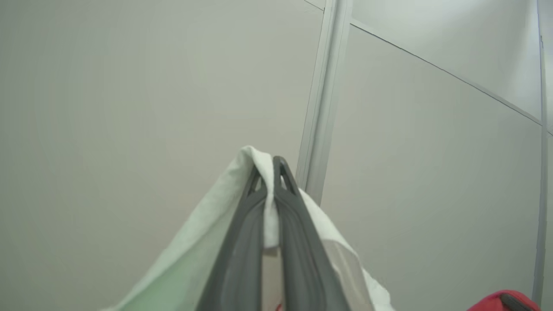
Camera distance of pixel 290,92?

Its depth is about 48.3 cm.

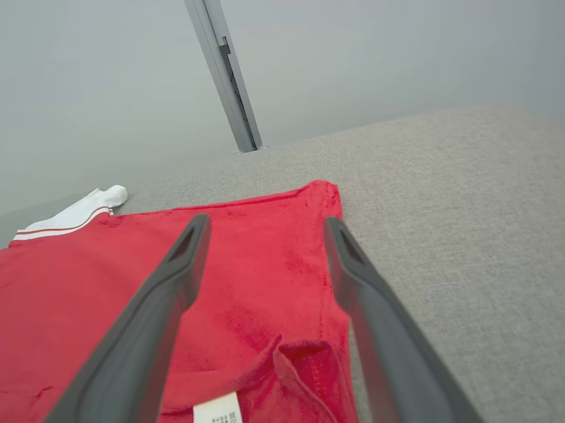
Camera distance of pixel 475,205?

Its depth is about 23.3 cm.

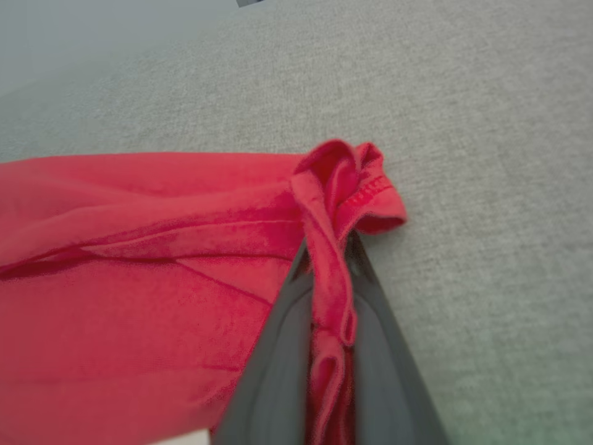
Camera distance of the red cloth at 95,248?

Its depth is about 11.1 cm.

